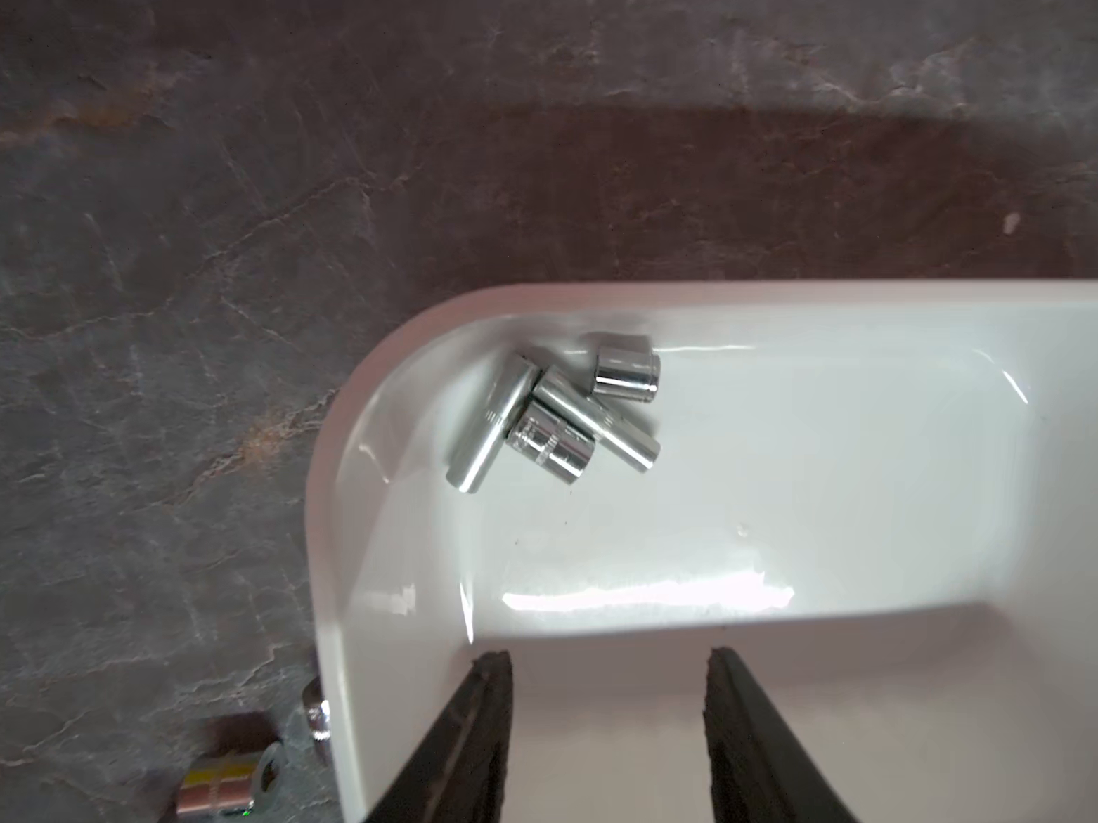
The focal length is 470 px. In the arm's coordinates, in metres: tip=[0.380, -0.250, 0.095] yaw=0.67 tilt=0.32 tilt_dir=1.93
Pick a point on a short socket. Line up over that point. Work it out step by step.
Short socket: pixel (558, 448)
Where the gripper would land: (586, 515)
Error right in the picture ≈ -0.009 m
Error up in the picture ≈ 0.027 m
Picture right, in the arm's axes = (cos(yaw), sin(yaw)) = (cos(0.67), sin(0.67)) = (0.784, 0.621)
Picture up, in the arm's axes = (-sin(yaw), cos(yaw)) = (-0.621, 0.784)
Move = error right * picture right + error up * picture up = -0.009 * (0.784, 0.621) + 0.027 * (-0.621, 0.784) = (-0.024, 0.016) m
Goal = tip + move = (0.380, -0.250) + (-0.024, 0.016) = (0.356, -0.234) m
Length of the move = sqrt((-0.024)^2 + 0.016^2) = 0.029 m
Already lined up (within 0.02 m)? 0.029 >= 0.02, so no
